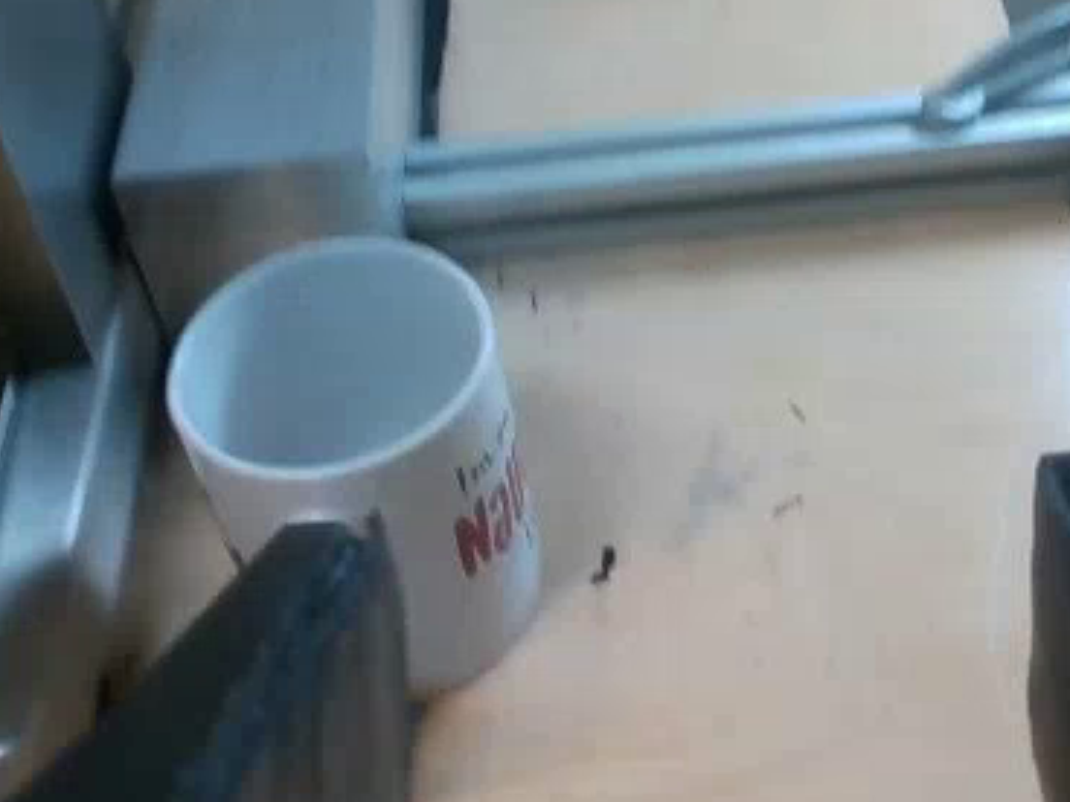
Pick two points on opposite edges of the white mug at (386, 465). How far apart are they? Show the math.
Physical span ≈ 7.8 cm
Edges: (212, 510), (519, 431)
Span in the image = sqrt((519 - 212)^2 + (510 - 431)^2) = 317 px
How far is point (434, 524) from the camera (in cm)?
43.7
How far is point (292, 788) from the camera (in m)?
0.10
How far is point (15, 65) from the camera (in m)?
0.48
